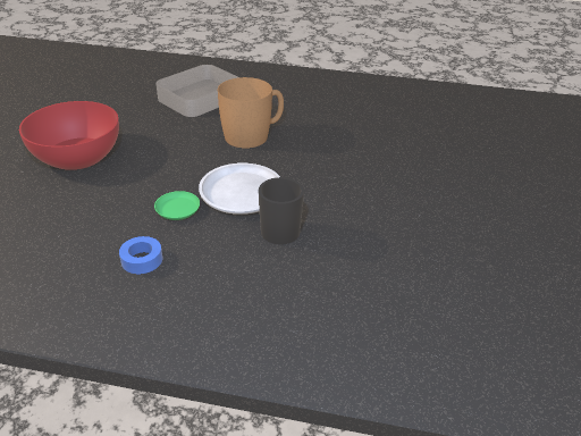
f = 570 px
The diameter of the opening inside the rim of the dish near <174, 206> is 6.6 cm.
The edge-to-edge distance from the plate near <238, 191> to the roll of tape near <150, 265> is 11.1 cm.
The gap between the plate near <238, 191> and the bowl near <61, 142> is 16.8 cm.
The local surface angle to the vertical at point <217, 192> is 90 deg.
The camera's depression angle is 38 deg.
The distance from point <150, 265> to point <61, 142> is 38.7 cm.
